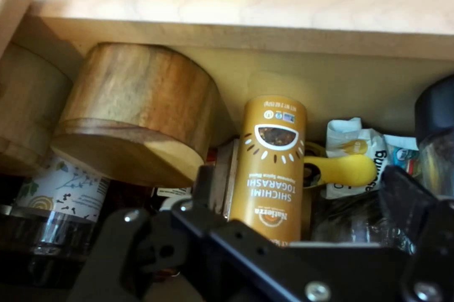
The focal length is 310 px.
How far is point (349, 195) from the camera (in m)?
0.278
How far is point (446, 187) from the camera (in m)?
0.171
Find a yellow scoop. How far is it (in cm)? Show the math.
Pixel: (349, 170)
Edges: (339, 157), (340, 184)
Size in the image = √((340 - 339)² + (184 - 157)²) = 27 px
Actual size ≈ 2.4 cm
Distance from the camera = focal length × actual size / size in the image = 310 × 2.4 / 27 = 27.6 cm
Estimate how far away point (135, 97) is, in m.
0.169
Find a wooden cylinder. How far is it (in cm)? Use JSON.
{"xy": [134, 129], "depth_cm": 16.4}
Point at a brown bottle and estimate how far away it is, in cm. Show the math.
Pixel: (267, 192)
Edges: (237, 168), (302, 171)
Size in the image = √((302 - 237)² + (171 - 168)²) = 65 px
Actual size ≈ 4.4 cm
Distance from the camera = focal length × actual size / size in the image = 310 × 4.4 / 65 = 21.0 cm
